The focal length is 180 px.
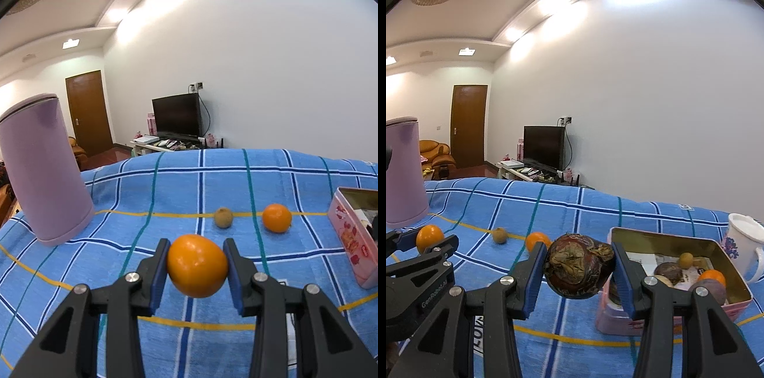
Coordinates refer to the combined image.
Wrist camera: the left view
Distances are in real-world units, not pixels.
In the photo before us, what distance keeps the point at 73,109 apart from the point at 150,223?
425.0 cm

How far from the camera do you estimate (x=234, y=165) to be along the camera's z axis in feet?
0.954

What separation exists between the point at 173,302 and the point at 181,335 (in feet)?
0.115

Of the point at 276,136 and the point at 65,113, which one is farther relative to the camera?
the point at 65,113

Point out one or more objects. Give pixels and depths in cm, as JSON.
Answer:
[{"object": "dark television", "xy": [178, 115], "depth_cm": 176.4}, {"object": "tall lilac container", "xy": [45, 172], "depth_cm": 19.5}, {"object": "blue checked cloth", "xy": [114, 204], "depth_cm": 30.8}, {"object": "small brown fruit", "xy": [223, 217], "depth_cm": 22.7}, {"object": "brown wooden door", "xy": [90, 113], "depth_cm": 340.4}]

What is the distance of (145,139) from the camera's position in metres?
2.158

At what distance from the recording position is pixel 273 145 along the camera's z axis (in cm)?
127.7

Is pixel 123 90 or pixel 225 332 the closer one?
pixel 225 332

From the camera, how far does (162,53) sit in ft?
5.692

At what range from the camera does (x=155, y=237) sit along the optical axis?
226 mm

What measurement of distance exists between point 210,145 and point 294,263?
1440 millimetres

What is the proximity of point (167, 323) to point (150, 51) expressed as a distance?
105.89 inches

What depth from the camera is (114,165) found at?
34.7cm

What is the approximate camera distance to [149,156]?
33.8cm

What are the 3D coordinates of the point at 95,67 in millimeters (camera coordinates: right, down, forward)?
(-2216, -2877, 3044)

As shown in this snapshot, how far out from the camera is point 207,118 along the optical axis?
1.678m

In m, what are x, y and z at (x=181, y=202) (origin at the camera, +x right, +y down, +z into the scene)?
(-0.011, 0.021, 0.275)

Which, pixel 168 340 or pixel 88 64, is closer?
pixel 168 340
